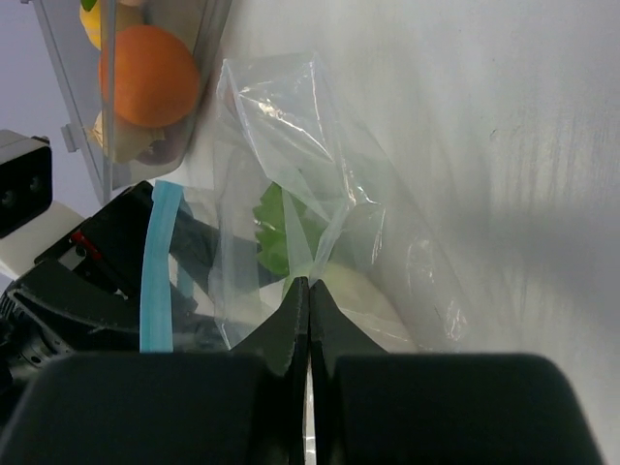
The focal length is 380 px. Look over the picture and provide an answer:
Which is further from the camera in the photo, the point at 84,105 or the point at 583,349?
the point at 84,105

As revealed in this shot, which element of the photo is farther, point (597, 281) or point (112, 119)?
point (112, 119)

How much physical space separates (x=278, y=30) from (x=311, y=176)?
9.5 centimetres

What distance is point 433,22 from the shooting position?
0.467 feet

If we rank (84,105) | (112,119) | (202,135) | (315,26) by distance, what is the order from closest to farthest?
1. (315,26)
2. (112,119)
3. (202,135)
4. (84,105)

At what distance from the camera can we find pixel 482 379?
33mm

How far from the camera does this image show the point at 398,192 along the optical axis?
0.175 meters

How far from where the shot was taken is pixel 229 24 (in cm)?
26.8

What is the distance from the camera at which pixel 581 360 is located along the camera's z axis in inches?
4.99

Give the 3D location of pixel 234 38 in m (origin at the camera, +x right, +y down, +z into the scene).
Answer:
(-0.056, -0.140, 0.266)

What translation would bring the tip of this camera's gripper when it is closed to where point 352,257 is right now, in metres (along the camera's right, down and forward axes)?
(0.022, -0.009, 0.050)

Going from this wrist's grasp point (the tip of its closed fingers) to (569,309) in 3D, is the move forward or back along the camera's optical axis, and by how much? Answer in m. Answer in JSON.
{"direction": "back", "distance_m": 0.023}

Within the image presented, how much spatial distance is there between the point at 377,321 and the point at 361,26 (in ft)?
0.463

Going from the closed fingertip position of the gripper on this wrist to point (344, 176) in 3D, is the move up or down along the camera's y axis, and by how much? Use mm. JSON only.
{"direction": "up", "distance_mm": 50}

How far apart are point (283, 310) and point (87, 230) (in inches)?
6.44

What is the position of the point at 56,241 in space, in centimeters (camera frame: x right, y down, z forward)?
(-14.5, 0.3, 21.2)

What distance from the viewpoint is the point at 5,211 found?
0.621 ft

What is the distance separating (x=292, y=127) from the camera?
0.686ft

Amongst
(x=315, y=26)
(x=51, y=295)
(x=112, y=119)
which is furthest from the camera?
(x=112, y=119)

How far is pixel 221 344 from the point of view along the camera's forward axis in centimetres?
19.4

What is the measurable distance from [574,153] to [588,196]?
1.4 cm

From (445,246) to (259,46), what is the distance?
0.579ft

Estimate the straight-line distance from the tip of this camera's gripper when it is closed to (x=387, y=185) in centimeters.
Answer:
6.4

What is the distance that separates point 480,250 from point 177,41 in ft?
0.895

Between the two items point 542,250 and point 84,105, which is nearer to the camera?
point 542,250

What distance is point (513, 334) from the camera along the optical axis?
0.145 metres

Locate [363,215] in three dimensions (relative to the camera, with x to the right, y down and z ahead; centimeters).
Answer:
(2.5, -1.1, 19.4)
